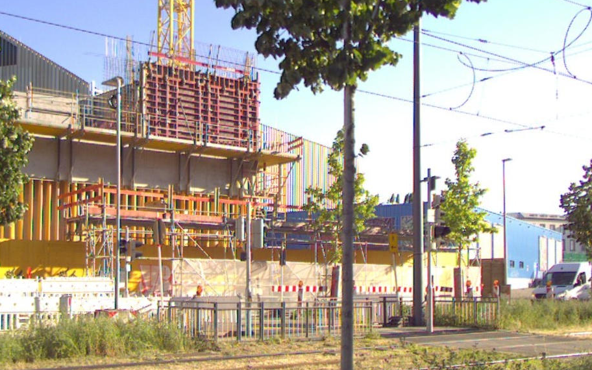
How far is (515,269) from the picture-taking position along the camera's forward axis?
7996 centimetres

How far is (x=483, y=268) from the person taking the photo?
4113 centimetres

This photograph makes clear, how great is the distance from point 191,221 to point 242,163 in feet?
21.4

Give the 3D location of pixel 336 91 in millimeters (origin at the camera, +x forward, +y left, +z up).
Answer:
(4757, -269, 628)

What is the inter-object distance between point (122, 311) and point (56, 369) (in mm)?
4545

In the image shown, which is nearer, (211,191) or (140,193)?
(211,191)

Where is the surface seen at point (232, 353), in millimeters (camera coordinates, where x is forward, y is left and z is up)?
(12212, 1235, -3151)

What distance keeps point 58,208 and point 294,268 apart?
1123 cm

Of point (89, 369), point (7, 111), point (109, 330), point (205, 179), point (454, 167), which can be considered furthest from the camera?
point (454, 167)

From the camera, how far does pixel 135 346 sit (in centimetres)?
1227

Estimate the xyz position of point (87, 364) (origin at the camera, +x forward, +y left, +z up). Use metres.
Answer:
(10.30, 3.54, -2.92)

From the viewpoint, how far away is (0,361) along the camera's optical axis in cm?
1000

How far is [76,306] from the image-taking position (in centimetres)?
1397

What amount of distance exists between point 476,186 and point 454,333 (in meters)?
20.1

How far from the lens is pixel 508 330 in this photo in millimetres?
17881

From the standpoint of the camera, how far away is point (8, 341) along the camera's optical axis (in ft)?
35.4

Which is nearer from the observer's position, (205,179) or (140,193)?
(140,193)

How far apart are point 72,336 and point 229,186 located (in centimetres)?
2174

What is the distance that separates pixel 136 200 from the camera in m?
30.4

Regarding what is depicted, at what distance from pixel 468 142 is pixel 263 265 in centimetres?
1312

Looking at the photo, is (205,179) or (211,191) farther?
(205,179)

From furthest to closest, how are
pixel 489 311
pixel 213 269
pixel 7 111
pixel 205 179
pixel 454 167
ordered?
pixel 454 167, pixel 205 179, pixel 213 269, pixel 489 311, pixel 7 111

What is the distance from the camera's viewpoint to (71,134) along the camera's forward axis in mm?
28397
